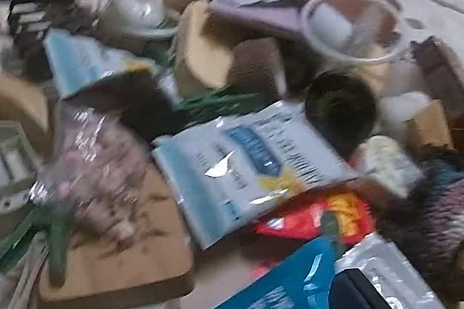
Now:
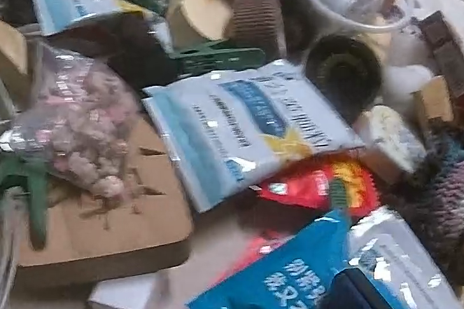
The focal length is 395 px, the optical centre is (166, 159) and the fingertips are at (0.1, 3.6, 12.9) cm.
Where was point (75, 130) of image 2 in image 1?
[92, 182]
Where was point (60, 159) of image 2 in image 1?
[80, 208]
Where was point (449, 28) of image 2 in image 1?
[443, 51]
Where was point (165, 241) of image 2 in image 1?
[168, 275]
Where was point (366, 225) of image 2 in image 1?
[356, 251]
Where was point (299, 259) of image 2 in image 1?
[281, 285]
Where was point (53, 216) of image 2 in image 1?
[73, 257]
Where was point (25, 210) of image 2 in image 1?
[48, 252]
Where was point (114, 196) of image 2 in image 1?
[127, 238]
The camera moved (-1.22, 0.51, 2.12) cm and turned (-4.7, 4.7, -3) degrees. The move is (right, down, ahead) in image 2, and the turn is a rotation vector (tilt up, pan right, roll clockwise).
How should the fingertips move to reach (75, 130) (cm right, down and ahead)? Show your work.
Same point in image 1: (92, 182)
Lens distortion: small
Without the rotation = (92, 182) rotated by (4.7, -4.7, 3) degrees = (58, 145)
Shift in x = 58 - 75 = -17 px
Pixels from centre = 58 - 166 = -108 px
Depth = (focal length * move right - pixels from centre * move ahead) / shift = (395 * (-1.22) - (-108) * 2.12) / (-17) = (-481.9 - (-228.96)) / (-17) = -252.94 / (-17) = 14.9 cm
Right of the camera = (x - centre x) * depth / focal length = (75 - 166) * 14.9 / 395 = -3.4 cm
Down from the camera = (y - centre y) * depth / focal length = (130 - 159) * 14.9 / 395 = -1.1 cm
From the fingertips = (right, down, depth) - fingertips = (-3.4, -1.1, 14.9) - (0.1, 3.6, 12.9) = (-3.5, -4.7, 2.0) cm
If I closed now, would that point be between the fingertips? no
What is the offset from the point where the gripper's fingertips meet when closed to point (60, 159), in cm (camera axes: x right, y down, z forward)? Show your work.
Same point in image 1: (80, 208)
Lens distortion: small
Without the rotation = (80, 208) rotated by (4.7, -4.7, 3) degrees = (44, 171)
Shift in x = 44 - 60 = -16 px
Pixels from centre = 44 - 166 = -122 px
Depth = (focal length * move right - pixels from centre * move ahead) / shift = (395 * (-1.22) - (-122) * 2.12) / (-16) = (-481.9 - (-258.64)) / (-16) = -223.26 / (-16) = 14.0 cm
Right of the camera = (x - centre x) * depth / focal length = (60 - 166) * 14.0 / 395 = -3.8 cm
Down from the camera = (y - centre y) * depth / focal length = (159 - 159) * 14.0 / 395 = 0.0 cm
From the fingertips = (right, down, depth) - fingertips = (-3.8, 0.0, 14.0) - (0.1, 3.6, 12.9) = (-3.9, -3.6, 1.1) cm
If I closed now, would that point be between the fingertips? no
